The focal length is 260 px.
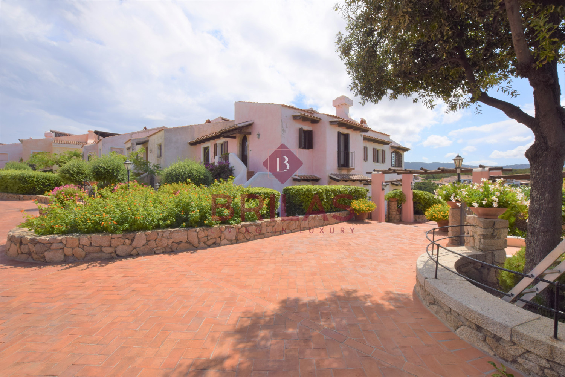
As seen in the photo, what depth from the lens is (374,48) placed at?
5746 millimetres

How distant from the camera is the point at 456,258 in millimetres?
4867

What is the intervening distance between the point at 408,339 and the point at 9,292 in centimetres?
657

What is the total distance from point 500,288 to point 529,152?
240 centimetres

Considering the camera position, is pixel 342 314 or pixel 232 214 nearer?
pixel 342 314

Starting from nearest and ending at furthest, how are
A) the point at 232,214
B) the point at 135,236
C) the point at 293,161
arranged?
the point at 135,236 → the point at 232,214 → the point at 293,161

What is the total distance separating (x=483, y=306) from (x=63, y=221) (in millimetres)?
8990

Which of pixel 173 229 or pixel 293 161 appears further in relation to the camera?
pixel 293 161

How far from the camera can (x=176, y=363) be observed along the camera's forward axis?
2803mm

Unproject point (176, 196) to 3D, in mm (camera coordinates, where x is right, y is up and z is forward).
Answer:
(-3337, -256, 8203)

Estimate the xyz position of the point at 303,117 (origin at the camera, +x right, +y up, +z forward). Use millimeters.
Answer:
(1337, 4459, 16312)

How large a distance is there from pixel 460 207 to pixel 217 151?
16346 mm

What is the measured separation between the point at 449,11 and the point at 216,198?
24.3ft

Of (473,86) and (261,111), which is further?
(261,111)

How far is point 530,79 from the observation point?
372 centimetres

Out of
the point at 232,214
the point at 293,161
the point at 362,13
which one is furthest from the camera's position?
the point at 293,161

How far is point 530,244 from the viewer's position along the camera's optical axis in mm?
3861

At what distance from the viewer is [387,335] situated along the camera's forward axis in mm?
3297

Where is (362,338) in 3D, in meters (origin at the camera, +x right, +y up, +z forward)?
(1.00, -1.87, 3.24)

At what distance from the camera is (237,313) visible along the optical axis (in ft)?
12.7

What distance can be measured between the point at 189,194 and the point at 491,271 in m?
7.84

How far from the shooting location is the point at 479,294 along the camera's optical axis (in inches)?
132

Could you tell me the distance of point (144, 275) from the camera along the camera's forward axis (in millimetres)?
5414
